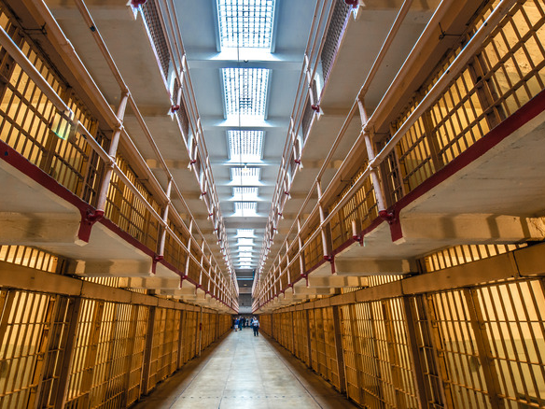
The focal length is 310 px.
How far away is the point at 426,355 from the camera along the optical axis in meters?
5.44

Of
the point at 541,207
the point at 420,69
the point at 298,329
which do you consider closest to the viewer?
the point at 541,207

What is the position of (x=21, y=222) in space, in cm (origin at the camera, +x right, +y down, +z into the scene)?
(-270, 20, 314)

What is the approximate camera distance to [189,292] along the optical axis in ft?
35.1

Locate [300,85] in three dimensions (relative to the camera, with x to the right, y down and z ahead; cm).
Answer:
(63, -285, 750)

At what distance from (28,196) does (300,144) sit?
20.9 ft

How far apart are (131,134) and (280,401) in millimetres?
7638

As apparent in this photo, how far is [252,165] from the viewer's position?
1335 cm

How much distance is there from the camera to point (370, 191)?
239 inches

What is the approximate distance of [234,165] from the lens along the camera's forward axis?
13.3 metres

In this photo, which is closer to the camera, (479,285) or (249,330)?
(479,285)

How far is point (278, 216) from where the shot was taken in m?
12.1

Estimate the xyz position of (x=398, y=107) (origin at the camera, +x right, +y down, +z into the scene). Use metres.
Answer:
(1.85, -1.44, 4.78)

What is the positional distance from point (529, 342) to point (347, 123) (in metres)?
3.52

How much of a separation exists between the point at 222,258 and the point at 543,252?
1974cm

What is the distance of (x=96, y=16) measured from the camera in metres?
3.95

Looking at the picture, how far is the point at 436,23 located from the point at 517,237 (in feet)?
7.89

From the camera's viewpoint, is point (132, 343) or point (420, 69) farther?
point (132, 343)

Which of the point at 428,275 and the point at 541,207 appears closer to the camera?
the point at 541,207

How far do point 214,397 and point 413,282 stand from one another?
21.2 feet

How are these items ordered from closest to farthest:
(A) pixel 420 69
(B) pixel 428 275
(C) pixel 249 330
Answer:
1. (A) pixel 420 69
2. (B) pixel 428 275
3. (C) pixel 249 330

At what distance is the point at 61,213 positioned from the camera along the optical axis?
3.11 metres

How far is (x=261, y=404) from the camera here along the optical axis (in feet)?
26.1
